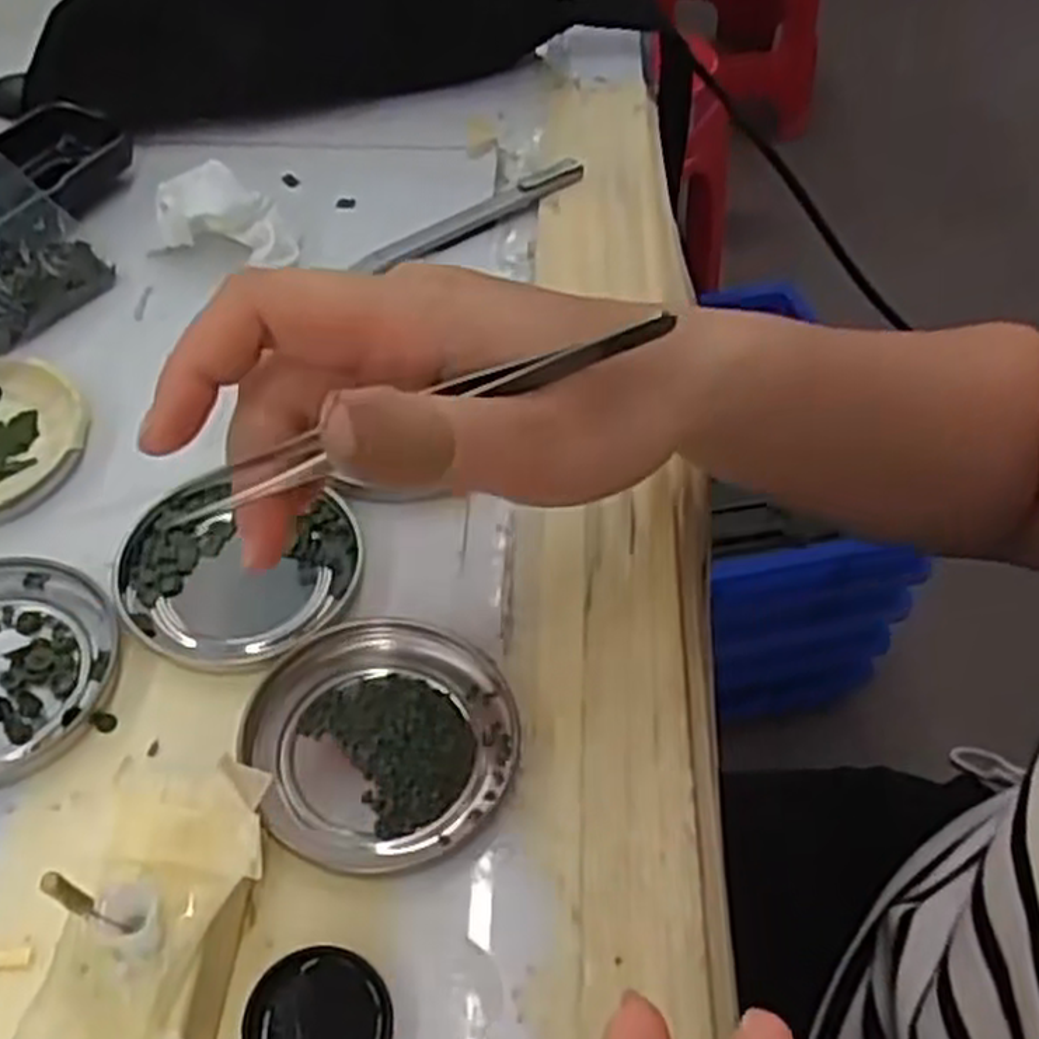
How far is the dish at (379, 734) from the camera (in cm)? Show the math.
Edge pixels: (236, 748), (521, 748)
Actual size ≈ 8.3 cm
Apparent size = 521 - 236 = 285 px
Focal length ≈ 1050 px
Distance from the camera = focal length * actual size / apparent size = 1050 * 8.3 / 285 = 30.6 cm
